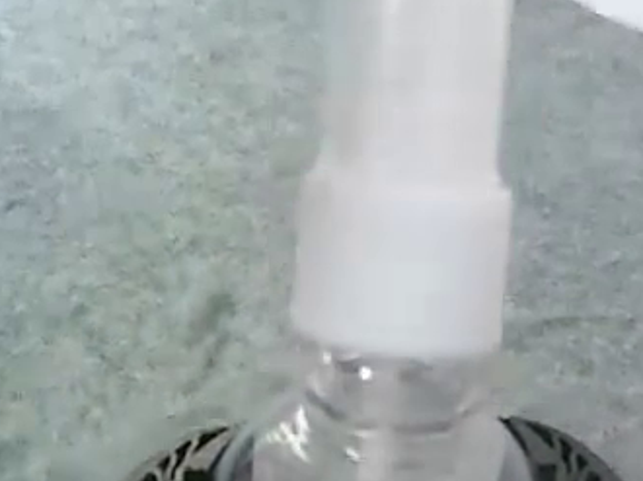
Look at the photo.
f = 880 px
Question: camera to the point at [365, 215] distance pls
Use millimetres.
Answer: approx. 103 millimetres

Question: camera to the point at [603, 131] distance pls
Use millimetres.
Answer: approx. 373 millimetres

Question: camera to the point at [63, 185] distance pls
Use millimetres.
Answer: approx. 339 millimetres

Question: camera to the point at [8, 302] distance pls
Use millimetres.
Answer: approx. 299 millimetres

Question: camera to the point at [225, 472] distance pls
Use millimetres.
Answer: approx. 110 millimetres

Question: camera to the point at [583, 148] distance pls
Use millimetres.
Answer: approx. 362 millimetres

